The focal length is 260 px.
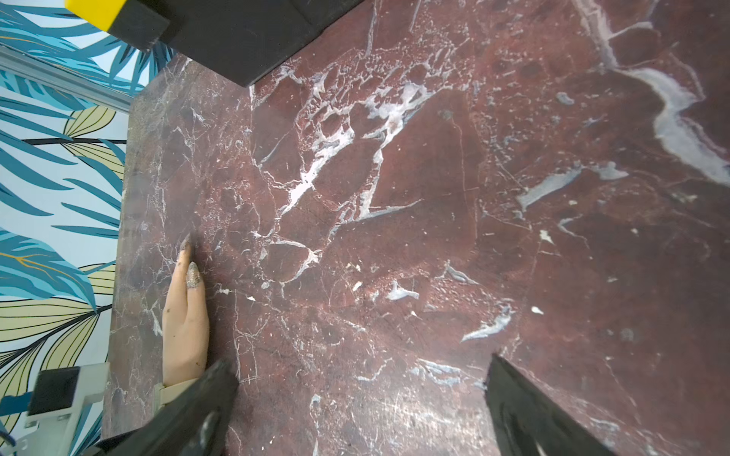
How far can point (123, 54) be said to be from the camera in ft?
1.671

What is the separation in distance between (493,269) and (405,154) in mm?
101

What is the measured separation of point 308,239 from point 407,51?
17.6 centimetres

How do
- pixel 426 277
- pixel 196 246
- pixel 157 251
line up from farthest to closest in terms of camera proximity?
pixel 157 251 → pixel 196 246 → pixel 426 277

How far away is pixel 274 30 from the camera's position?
0.252 meters

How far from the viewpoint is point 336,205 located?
236 millimetres

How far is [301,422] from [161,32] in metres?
0.351

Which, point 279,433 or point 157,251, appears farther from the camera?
point 157,251

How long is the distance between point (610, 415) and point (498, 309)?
64 millimetres

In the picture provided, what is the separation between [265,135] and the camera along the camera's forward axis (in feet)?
0.995

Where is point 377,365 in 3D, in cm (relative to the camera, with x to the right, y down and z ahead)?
(1.4, 10.3, 19.9)

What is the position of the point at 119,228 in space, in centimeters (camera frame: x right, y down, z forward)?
(-56.8, 1.0, 60.7)

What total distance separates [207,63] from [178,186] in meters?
0.213

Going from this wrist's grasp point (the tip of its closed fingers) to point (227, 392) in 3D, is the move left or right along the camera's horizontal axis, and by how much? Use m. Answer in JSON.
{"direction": "left", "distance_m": 0.047}

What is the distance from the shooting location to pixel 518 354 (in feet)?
0.496

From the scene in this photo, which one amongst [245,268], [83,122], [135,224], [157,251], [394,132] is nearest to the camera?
[394,132]

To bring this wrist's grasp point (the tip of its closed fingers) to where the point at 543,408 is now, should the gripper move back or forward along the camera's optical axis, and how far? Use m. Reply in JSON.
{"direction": "back", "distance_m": 0.026}

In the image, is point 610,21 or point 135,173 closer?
point 610,21

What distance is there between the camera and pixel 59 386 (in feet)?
0.722

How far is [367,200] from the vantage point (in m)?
0.218

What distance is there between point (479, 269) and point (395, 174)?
9.0 centimetres

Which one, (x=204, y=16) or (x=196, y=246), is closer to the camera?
(x=204, y=16)

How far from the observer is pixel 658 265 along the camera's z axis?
0.125 metres

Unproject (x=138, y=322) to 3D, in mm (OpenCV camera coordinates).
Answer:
(-386, 161, 450)

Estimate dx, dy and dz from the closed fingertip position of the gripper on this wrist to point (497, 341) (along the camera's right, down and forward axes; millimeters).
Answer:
(85, 17, 63)

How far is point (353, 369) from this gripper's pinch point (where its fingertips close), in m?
0.130

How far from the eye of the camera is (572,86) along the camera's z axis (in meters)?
0.149
